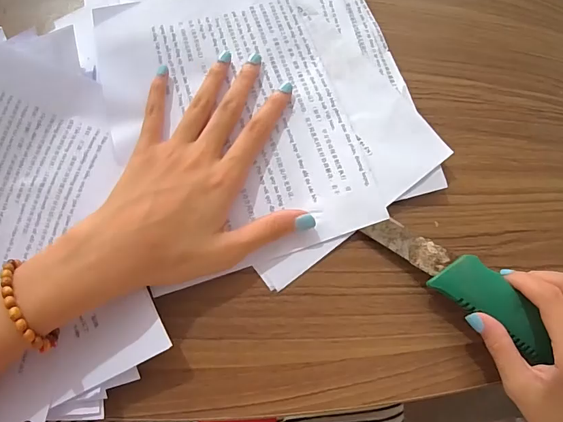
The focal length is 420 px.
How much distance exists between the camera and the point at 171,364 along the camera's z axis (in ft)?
0.73

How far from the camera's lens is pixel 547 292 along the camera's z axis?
20.1 centimetres

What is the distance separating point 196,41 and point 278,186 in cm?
12.3

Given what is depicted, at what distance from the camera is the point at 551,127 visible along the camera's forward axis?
297mm

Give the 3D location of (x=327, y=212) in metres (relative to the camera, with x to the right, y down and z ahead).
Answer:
(0.027, 0.001, 0.254)

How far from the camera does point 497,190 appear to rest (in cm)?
27.6

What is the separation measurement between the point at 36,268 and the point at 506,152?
0.32m

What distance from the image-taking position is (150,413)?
0.21m

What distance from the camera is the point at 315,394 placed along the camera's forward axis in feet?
0.74

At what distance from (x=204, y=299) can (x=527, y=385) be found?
199 millimetres

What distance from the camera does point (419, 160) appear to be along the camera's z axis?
0.26 metres

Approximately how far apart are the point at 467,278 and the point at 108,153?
0.23 m

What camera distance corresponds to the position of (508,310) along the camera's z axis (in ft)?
0.73

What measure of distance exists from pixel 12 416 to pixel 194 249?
151mm

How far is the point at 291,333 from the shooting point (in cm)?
23.6

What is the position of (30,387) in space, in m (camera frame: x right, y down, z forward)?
(-0.146, 0.097, 0.195)

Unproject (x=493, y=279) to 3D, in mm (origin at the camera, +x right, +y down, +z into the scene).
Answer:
(127, 39, 227)
